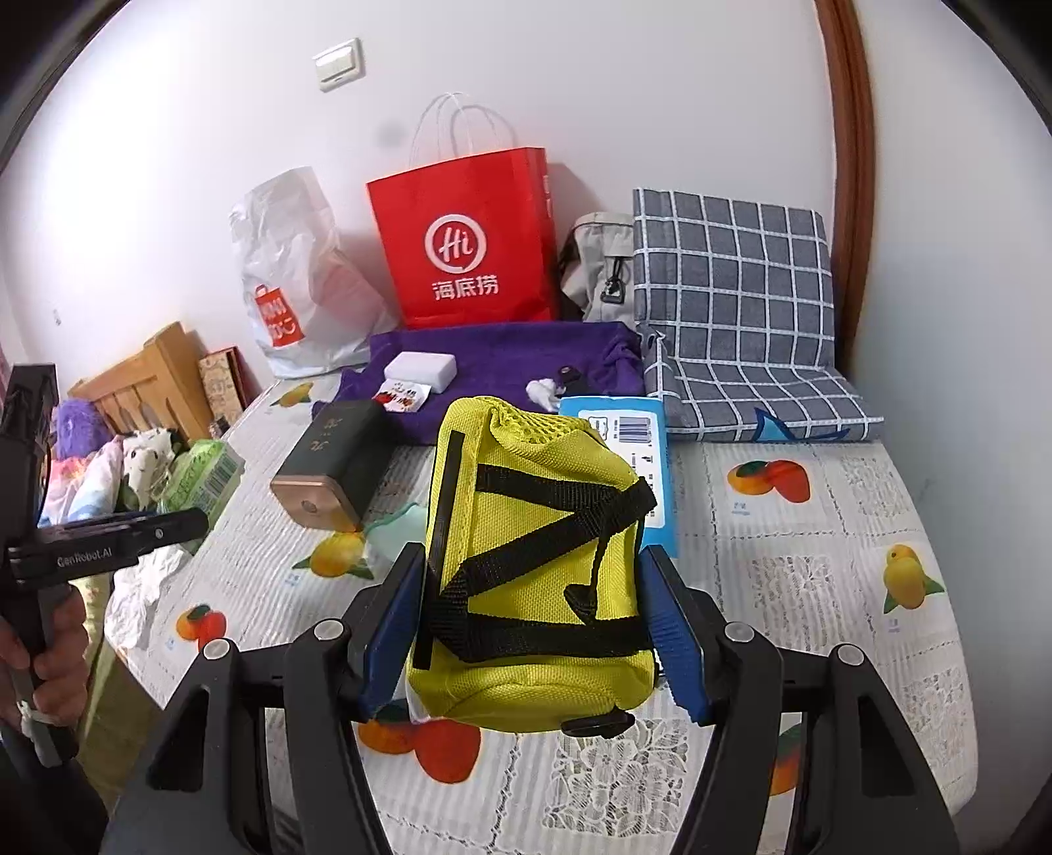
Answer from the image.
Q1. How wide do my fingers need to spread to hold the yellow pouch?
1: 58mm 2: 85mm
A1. 1

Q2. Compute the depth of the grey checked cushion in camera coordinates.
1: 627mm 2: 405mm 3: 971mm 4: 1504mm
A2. 2

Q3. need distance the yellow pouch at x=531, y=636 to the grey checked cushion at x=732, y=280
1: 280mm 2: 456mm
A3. 2

